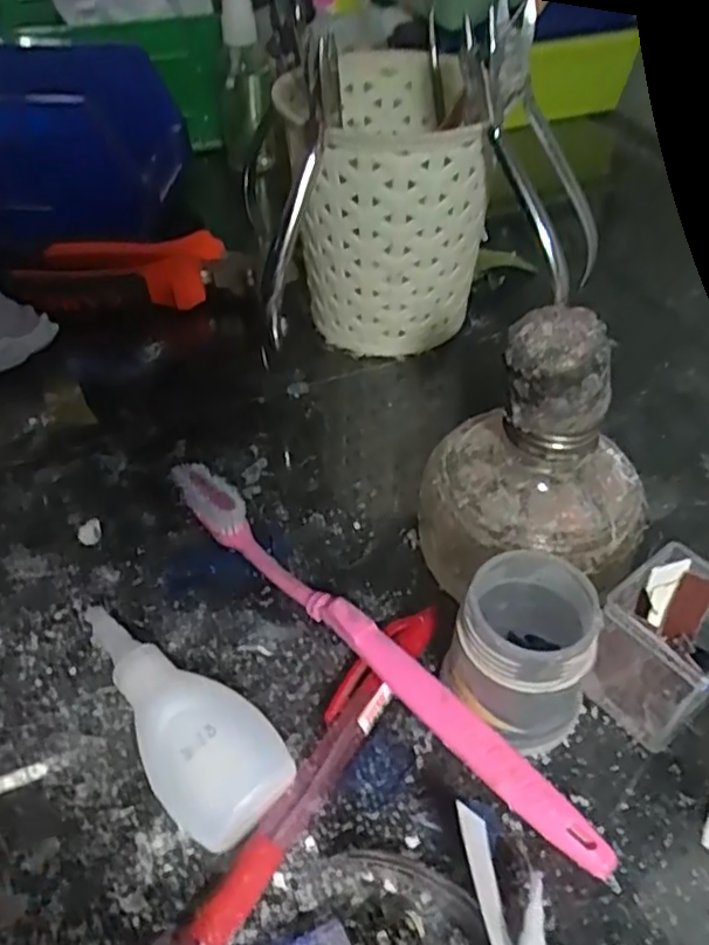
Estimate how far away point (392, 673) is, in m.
0.240
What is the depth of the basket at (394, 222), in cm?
36.3
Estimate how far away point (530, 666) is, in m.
0.207
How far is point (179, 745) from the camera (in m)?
0.218
